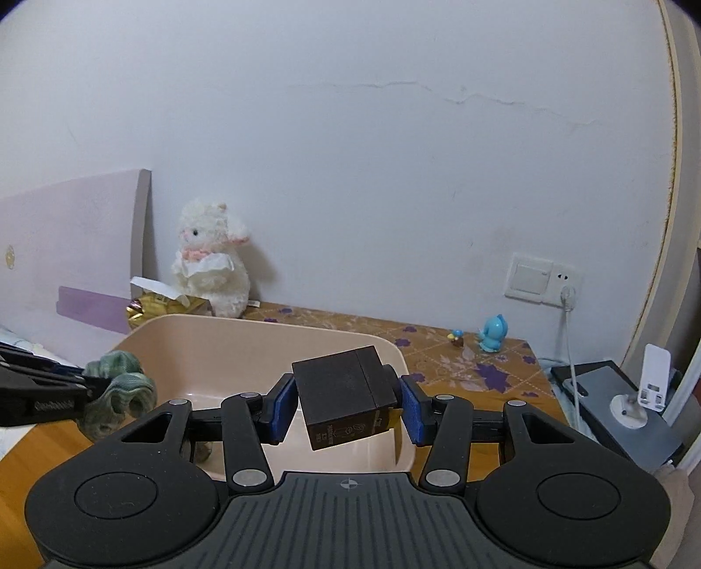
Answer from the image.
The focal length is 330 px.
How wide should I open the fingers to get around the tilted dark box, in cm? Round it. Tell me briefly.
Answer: Roughly 4 cm.
